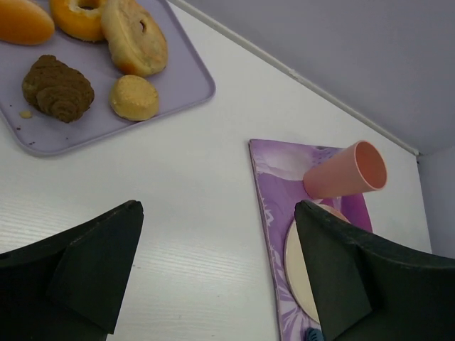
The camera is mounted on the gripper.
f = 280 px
- Looking at the picture, what's the actual width of the orange cup seen at (354, 170)?
[A] 1.6 cm
[B] 16.0 cm
[C] 7.4 cm
[D] 3.5 cm
- C
- Give me the range from the camera to the purple placemat seen at (280, 163).
[A] 27.2 cm
[B] 51.2 cm
- B
- At what distance from the camera does the orange cup seen at (354, 170) appear?
[A] 22.7 cm
[B] 43.2 cm
- B
- depth check: the lavender tray seen at (185, 84) vs the bread seen at (25, 24), which is farther
[A] the bread
[B] the lavender tray
- B
